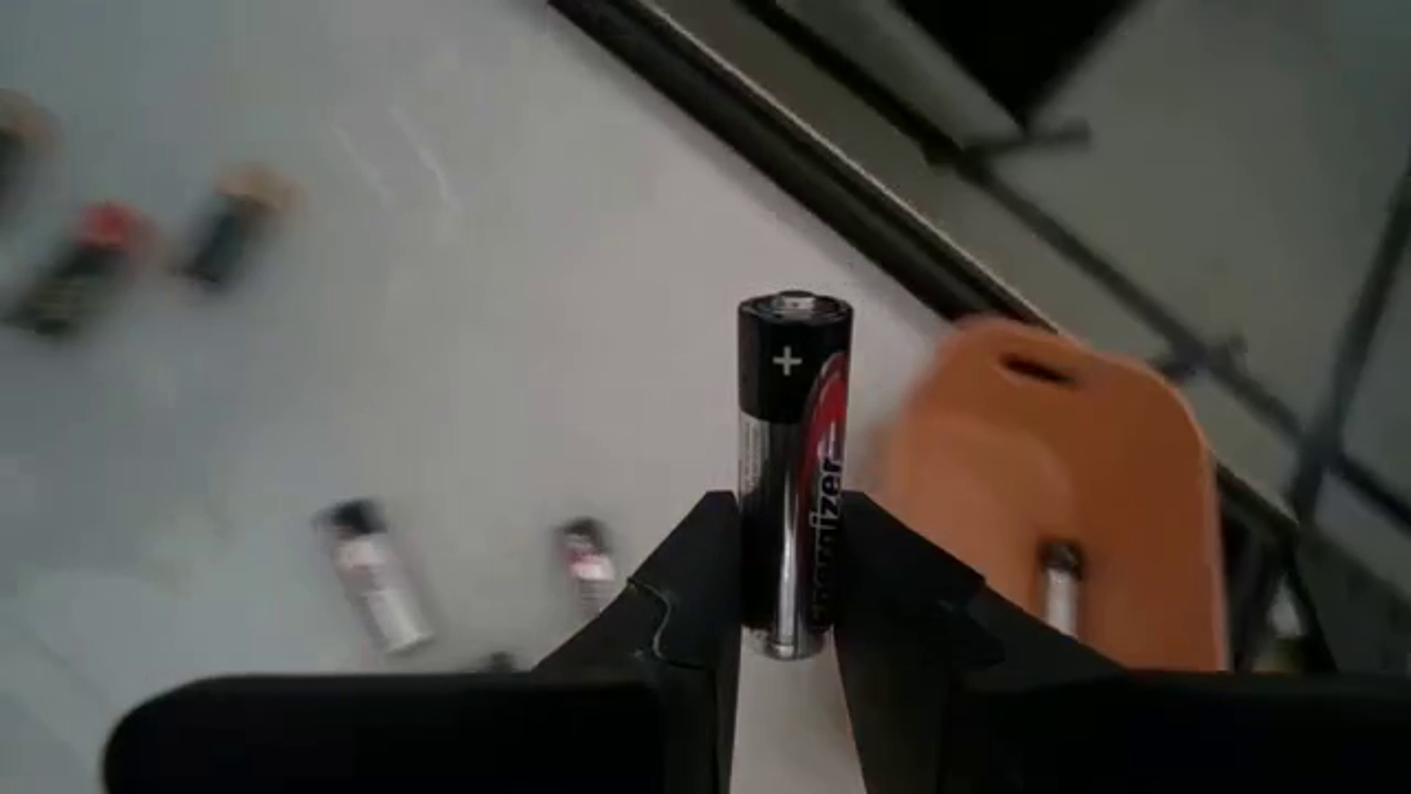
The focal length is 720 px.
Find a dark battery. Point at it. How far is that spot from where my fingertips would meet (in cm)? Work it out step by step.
Where the fingertips would meet: pixel (780, 522), depth ~ 10.9 cm
Dark battery: pixel (71, 290), depth ~ 22.4 cm
Ahead = object depth - fingertip depth = 22.4 - 10.9 = 11.5 cm
Right of the fingertips ~ -21.3 cm
Down from the fingertips ~ -5.3 cm
Distance = sqrt(ahead**2 + right**2 + down**2) = sqrt(11.5**2 + (-21.3)**2 + (-5.3)**2) = 24.8 cm
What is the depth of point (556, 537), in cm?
24.2
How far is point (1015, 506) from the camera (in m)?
0.277
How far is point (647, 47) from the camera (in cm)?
31.2
